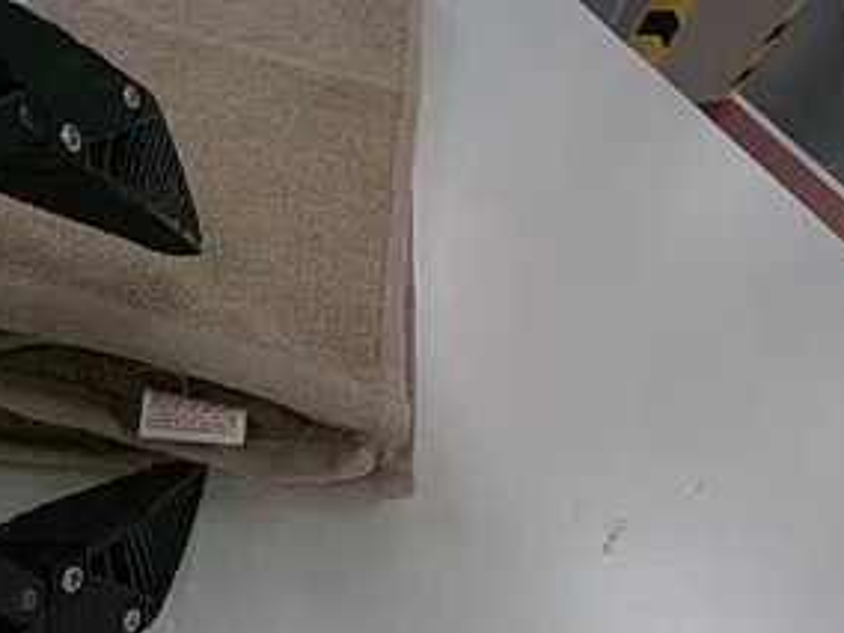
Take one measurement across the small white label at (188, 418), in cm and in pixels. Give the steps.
True size ≈ 2.9 cm
Edge pixels: (139, 413), (246, 425)
Apparent size = √((246 − 139)² + (425 − 413)²) = 108 px
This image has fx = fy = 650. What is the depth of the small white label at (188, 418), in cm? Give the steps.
Depth = focal length × true size / apparent size = 650 × 2.9 / 108 = 17.5 cm
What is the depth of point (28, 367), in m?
0.182
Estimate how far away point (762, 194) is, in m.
0.436
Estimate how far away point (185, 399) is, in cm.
18.6
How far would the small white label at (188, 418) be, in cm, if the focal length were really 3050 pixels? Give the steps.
Depth = focal length × true size / apparent size = 3050 × 2.9 / 108 = 81.9 cm
